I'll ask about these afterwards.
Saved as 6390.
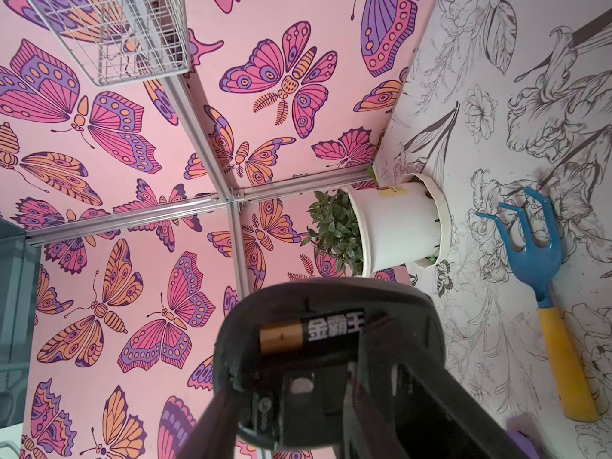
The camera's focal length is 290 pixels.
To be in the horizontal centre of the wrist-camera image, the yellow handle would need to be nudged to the left.
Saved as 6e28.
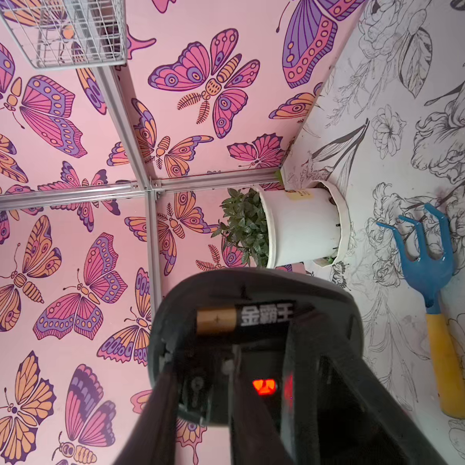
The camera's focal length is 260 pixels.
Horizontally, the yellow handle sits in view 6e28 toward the right.
